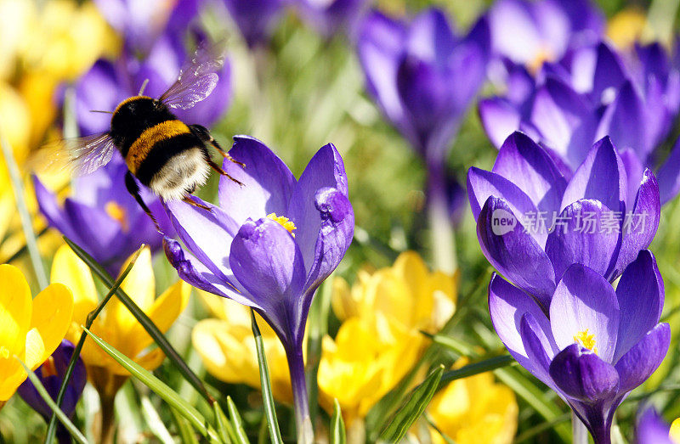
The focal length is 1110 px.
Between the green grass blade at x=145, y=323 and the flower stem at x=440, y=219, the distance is 139 mm.
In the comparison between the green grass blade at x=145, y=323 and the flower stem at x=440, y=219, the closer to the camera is the green grass blade.
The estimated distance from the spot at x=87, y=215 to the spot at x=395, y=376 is 86 mm.
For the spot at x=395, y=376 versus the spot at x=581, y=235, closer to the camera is the spot at x=581, y=235.
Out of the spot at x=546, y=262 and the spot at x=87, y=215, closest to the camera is the spot at x=546, y=262.
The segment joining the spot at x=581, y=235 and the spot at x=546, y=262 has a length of 9 mm.
